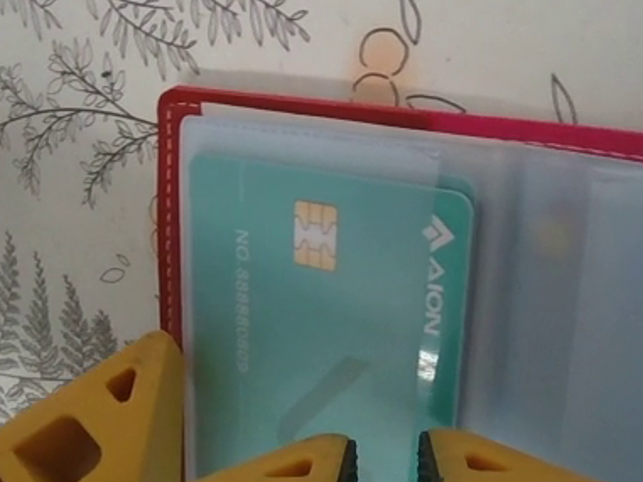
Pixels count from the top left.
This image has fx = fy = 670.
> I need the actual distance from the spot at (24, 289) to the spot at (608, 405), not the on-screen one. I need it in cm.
15.4 cm
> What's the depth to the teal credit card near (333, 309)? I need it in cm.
11.3 cm
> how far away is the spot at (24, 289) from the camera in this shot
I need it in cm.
18.7 cm
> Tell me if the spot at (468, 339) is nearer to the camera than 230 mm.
Yes
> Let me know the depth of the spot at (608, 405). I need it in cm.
9.1 cm
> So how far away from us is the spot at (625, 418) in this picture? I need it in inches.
3.6 in
